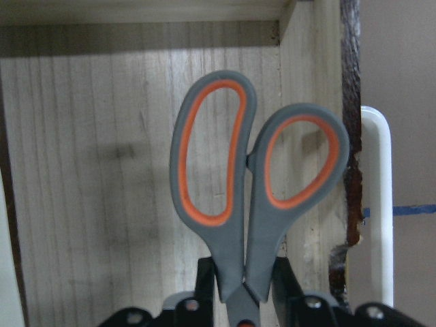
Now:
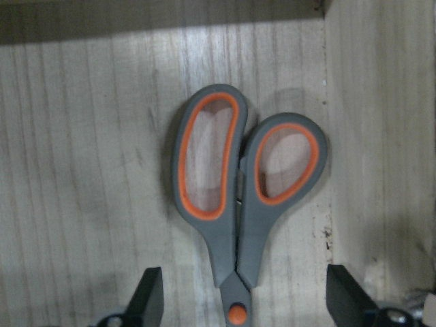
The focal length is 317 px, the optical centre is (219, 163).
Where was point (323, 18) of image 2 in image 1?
[278, 45]
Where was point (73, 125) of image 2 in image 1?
[78, 124]
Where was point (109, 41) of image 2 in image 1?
[109, 58]
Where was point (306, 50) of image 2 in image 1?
[265, 70]
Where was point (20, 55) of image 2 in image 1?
[35, 66]
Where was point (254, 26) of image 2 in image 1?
[225, 50]
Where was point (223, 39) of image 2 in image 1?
[201, 59]
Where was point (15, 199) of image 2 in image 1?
[26, 184]
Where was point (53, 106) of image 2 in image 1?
[61, 108]
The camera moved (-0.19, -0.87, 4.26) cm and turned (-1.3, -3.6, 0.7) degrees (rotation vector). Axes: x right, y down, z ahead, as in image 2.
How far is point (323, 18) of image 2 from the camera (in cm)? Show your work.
Same point in image 1: (278, 45)
Lens distortion: small
Without the rotation = (278, 45) rotated by (1.3, 3.6, -0.7) degrees = (298, 34)
Parallax in x = 298 - 323 = -25 px
Pixels from centre = 298 - 219 = 79 px
Depth = (focal length · move right - pixels from centre · move ahead) / parallax = (317 · (-0.19) - 79 · 4.26) / (-25) = (-60.23 - 336.54) / (-25) = -396.77 / (-25) = 15.9 cm
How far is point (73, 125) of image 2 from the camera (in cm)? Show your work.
Same point in image 1: (78, 124)
Lens distortion: small
Without the rotation = (78, 124) rotated by (1.3, 3.6, -0.7) degrees = (100, 119)
Parallax in x = 100 - 73 = 27 px
Pixels from centre = 100 - 219 = -119 px
Depth = (focal length · move right - pixels from centre · move ahead) / parallax = (317 · (-0.19) - (-119) · 4.26) / 27 = (-60.23 - (-506.94)) / 27 = 446.71 / 27 = 16.5 cm
